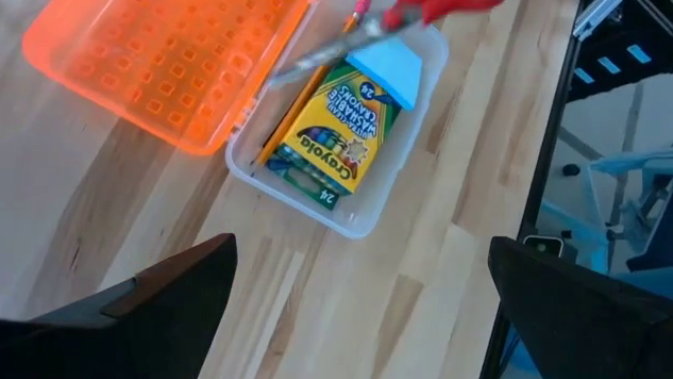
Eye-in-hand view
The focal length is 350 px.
Input: distance camera the spot at pixel (183, 276)
[A] 24cm
[B] 8cm
[C] 13cm
[D] 4cm
Output: [B]
Input: The spot at pixel (388, 252): how much farther than the spot at pixel (118, 130)?
[A] 7cm
[B] 5cm
[C] 12cm
[D] 3cm
Output: [A]
Input: Can you tell if the spot at pixel (78, 139) is more than 12cm away from the camera?
[A] No
[B] Yes
Output: [B]
Input: depth check: the spot at pixel (153, 277) beyond the spot at pixel (24, 230)?
[A] No
[B] Yes
Output: [A]
Input: How far into the scene is the spot at pixel (527, 339), counting from the camera?
[A] 17cm
[B] 9cm
[C] 5cm
Output: [B]
Input: How far from the spot at pixel (527, 339) is the spot at pixel (118, 130)?
[A] 28cm
[B] 18cm
Output: [A]
Input: How far is it from the spot at pixel (183, 276) over to the spot at pixel (78, 139)?
[A] 24cm
[B] 51cm
Output: [A]
